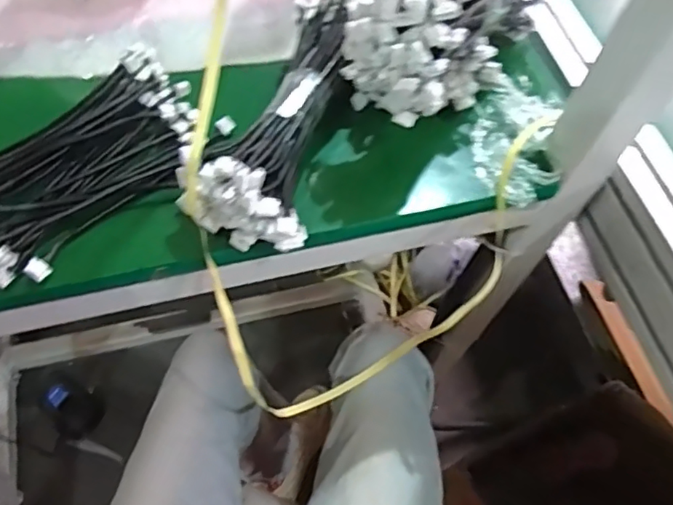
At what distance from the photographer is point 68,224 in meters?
0.406

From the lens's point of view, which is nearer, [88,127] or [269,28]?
[88,127]

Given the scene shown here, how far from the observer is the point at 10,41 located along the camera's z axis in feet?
1.620

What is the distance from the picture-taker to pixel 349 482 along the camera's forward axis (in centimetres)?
53.6

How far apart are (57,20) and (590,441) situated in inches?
35.33

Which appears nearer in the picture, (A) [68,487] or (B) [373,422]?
(B) [373,422]

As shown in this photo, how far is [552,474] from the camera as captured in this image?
3.005 feet

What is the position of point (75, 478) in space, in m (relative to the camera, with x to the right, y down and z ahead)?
(-0.480, 0.417, 0.980)

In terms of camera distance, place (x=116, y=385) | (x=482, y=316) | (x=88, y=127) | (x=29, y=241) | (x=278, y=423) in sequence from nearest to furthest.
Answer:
(x=29, y=241) → (x=88, y=127) → (x=482, y=316) → (x=278, y=423) → (x=116, y=385)

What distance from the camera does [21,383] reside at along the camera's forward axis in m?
1.062

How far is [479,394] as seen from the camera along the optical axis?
121.4 centimetres

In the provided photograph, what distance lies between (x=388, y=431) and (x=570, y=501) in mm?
525

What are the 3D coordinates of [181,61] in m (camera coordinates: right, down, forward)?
(-0.141, -0.173, 0.514)

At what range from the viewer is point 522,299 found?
1.161m

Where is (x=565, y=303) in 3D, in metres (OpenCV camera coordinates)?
(0.418, 0.096, 1.110)

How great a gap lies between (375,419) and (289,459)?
17.98 inches

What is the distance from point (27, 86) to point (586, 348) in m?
0.999

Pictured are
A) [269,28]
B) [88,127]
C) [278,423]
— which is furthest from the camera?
[278,423]

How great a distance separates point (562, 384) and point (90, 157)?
3.209 feet

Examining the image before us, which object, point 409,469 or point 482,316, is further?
point 482,316

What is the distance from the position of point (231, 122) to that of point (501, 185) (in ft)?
0.713

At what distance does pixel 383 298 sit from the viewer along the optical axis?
1.171 m

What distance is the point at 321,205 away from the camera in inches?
17.24
